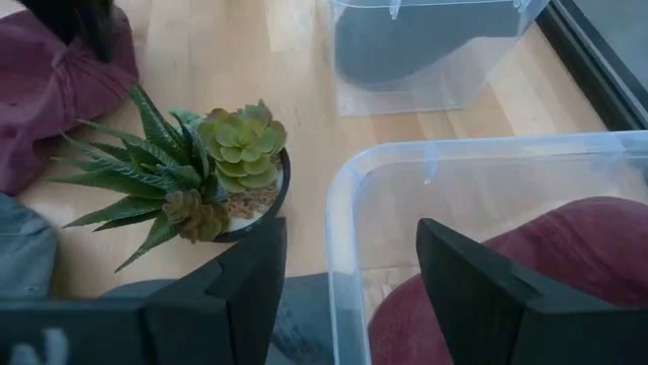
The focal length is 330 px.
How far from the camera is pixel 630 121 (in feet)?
1.057

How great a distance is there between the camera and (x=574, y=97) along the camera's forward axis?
358mm

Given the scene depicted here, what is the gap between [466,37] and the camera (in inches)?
10.14

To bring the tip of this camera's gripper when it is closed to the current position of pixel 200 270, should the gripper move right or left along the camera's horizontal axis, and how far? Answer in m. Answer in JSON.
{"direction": "left", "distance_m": 0.037}

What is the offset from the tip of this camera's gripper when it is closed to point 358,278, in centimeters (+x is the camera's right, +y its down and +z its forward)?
(0.3, 2.0, 2.0)

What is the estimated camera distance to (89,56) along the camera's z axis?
11.46 inches

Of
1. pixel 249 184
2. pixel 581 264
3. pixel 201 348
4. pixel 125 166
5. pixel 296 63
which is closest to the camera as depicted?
pixel 201 348

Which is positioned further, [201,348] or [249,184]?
[249,184]

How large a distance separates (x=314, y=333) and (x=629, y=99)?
384 millimetres

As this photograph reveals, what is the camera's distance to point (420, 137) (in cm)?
33.8

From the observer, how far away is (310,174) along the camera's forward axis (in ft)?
1.031

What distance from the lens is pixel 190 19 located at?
40.5cm

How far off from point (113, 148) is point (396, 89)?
0.239m

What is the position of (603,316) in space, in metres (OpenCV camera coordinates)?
(0.037, 0.018, 0.044)

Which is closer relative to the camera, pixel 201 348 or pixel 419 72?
pixel 201 348

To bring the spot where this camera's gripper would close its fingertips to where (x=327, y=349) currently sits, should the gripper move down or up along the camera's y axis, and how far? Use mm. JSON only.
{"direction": "down", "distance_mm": 91}

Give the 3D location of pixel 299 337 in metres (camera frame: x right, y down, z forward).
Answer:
(-0.016, 0.100, 0.211)

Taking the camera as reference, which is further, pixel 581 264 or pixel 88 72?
pixel 88 72

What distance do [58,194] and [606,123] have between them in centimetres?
54.4

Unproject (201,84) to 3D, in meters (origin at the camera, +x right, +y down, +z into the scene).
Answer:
(-0.134, -0.105, 0.360)

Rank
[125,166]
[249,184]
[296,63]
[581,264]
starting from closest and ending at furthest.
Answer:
[581,264]
[125,166]
[249,184]
[296,63]

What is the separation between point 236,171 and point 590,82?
0.383 metres

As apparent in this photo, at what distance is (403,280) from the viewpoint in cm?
27.0

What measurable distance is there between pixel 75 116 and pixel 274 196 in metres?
0.191

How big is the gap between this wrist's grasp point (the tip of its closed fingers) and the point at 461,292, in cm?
3.9

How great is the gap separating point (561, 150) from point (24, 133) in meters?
0.375

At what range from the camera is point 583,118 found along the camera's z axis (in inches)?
13.59
